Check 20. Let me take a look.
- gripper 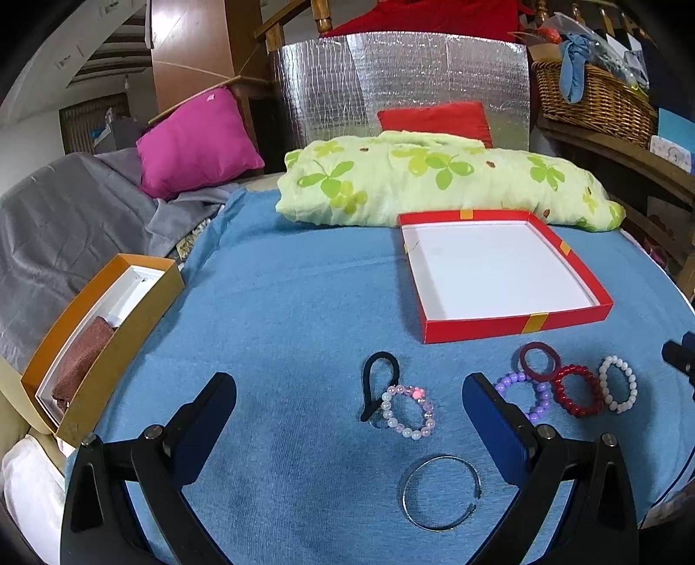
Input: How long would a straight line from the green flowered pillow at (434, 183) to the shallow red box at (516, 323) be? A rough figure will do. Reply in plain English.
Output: A string stretched from the green flowered pillow at (434, 183) to the shallow red box at (516, 323) would measure 298 mm.
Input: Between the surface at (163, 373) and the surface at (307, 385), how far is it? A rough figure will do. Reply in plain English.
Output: The Euclidean distance from the surface at (307, 385) to the surface at (163, 373) measures 201 mm.
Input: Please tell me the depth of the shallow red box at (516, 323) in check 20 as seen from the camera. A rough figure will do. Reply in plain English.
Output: From the lens, the shallow red box at (516, 323) in check 20 is about 233 mm away.
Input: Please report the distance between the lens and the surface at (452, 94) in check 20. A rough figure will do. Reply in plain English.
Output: Relative to the camera, the surface at (452, 94) in check 20 sits at a depth of 741 mm.
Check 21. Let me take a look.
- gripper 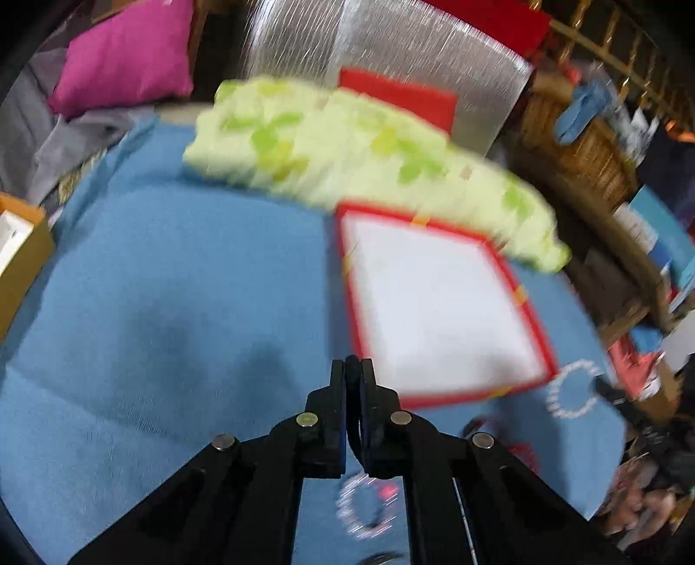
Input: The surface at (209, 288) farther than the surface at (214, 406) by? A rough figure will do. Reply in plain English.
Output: Compared with the surface at (214, 406), the surface at (209, 288) is farther from the lens by 63 mm.
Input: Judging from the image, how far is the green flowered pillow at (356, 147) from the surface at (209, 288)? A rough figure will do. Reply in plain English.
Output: A string stretched from the green flowered pillow at (356, 147) to the surface at (209, 288) would measure 261 mm.
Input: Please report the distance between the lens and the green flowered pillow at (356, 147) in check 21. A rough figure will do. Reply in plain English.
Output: In camera coordinates, the green flowered pillow at (356, 147) in check 21 has a depth of 323 mm.
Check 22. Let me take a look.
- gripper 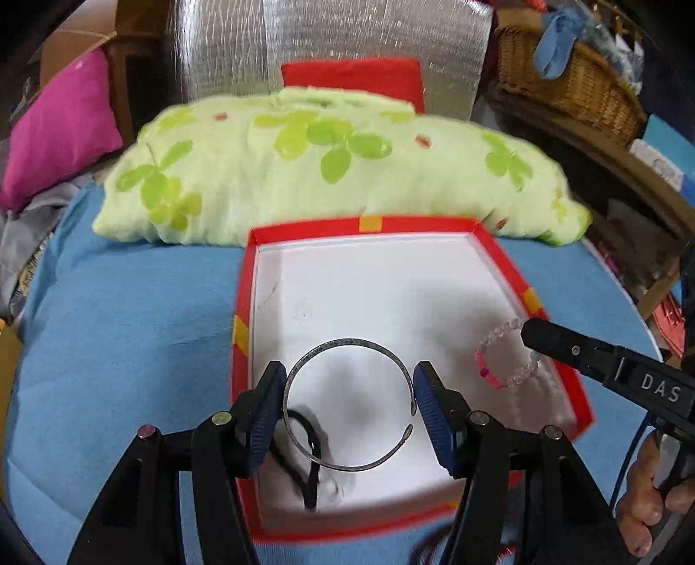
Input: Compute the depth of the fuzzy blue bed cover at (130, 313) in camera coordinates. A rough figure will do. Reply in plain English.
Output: The estimated depth of the fuzzy blue bed cover at (130, 313) from the camera is 211 mm.
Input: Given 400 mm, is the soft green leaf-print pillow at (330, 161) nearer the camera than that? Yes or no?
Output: yes
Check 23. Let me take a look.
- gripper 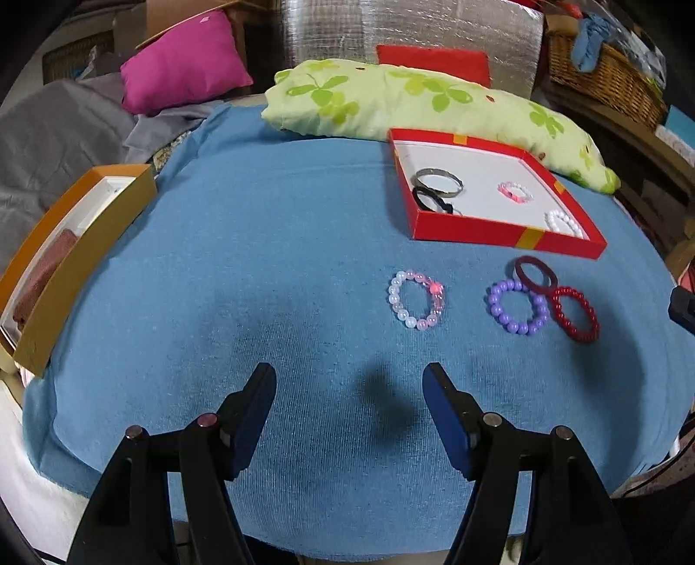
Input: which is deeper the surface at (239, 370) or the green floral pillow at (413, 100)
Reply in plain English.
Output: In this photo, of the surface at (239, 370) and the green floral pillow at (413, 100), the more distant one is the green floral pillow at (413, 100).
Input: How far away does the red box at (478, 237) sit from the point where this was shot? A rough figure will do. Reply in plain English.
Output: Measured from the camera, the red box at (478, 237) is 229 mm away.
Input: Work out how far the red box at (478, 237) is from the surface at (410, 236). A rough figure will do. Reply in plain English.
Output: The 3D distance between the red box at (478, 237) and the surface at (410, 236) comes to 68 mm.
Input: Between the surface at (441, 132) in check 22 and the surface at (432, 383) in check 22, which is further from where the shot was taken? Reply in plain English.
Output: Between the surface at (432, 383) in check 22 and the surface at (441, 132) in check 22, the greater distance from the camera belongs to the surface at (441, 132) in check 22.
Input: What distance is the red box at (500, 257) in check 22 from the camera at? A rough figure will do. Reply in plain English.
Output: Looking through the camera, the red box at (500, 257) in check 22 is about 263 mm away.
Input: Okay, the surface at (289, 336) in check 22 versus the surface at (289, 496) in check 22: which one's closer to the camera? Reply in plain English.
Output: Depth-wise, of the surface at (289, 336) in check 22 and the surface at (289, 496) in check 22, the nearer is the surface at (289, 496) in check 22.
